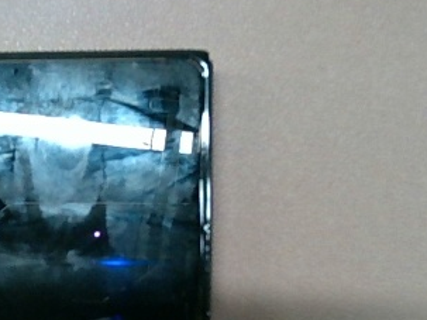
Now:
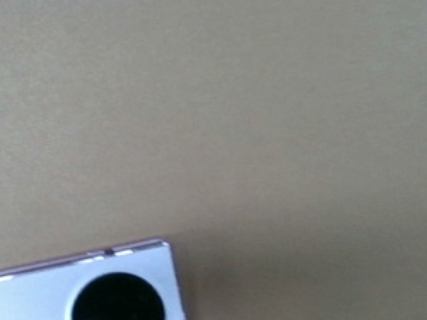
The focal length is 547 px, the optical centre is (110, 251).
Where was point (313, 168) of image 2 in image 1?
out of view
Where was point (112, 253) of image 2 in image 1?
moved
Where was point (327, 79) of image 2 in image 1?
out of view
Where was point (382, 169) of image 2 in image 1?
out of view
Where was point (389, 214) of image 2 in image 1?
out of view
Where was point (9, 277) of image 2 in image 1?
moved
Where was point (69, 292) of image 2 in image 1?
moved
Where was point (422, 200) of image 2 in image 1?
out of view
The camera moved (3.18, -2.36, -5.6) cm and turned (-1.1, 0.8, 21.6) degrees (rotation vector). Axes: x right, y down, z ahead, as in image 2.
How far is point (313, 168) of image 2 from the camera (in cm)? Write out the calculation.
In image 1: out of view, so can't triangulate
Depth: about 19.9 cm
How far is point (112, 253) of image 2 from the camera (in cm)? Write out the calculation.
In image 1: it moved, so can't triangulate
Depth: about 19.4 cm
